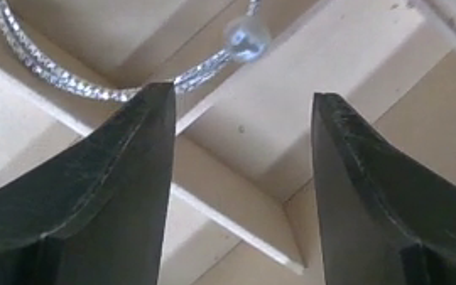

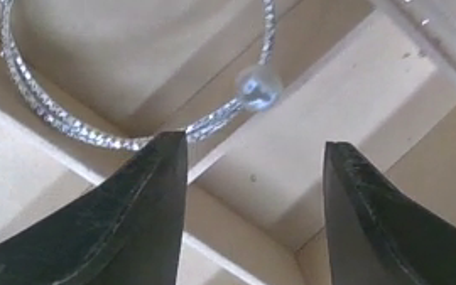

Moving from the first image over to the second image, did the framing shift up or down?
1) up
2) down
1)
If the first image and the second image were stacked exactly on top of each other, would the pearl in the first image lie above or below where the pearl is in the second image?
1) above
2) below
1)
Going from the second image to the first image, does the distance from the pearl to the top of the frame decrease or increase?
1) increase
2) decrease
2)
